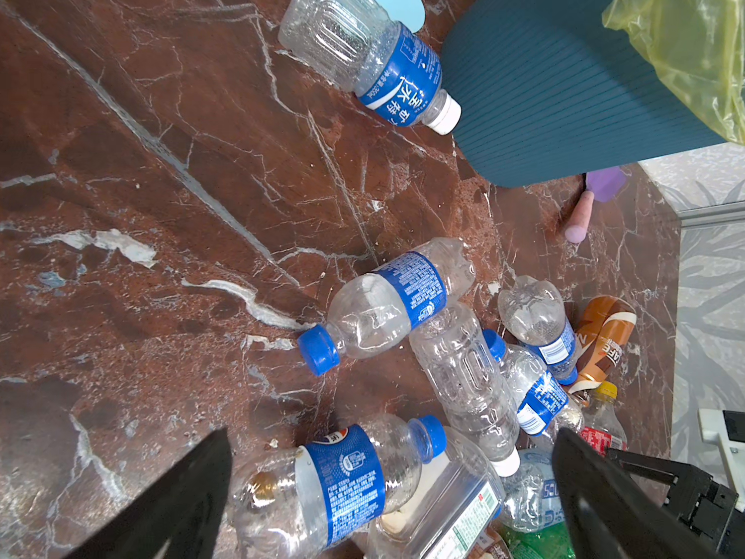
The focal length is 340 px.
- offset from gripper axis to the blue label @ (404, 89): Right: 1 centimetre; up: 8 centimetres.
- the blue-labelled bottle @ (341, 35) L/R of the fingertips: Left.
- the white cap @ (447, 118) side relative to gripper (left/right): Right.
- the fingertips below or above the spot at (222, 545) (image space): Above.
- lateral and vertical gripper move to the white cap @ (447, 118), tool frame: Shift 6 centimetres to the right and 6 centimetres up.
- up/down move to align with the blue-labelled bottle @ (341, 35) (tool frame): Up: 11 centimetres.
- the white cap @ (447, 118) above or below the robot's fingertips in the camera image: Above.
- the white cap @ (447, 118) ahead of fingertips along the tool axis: 26 centimetres.
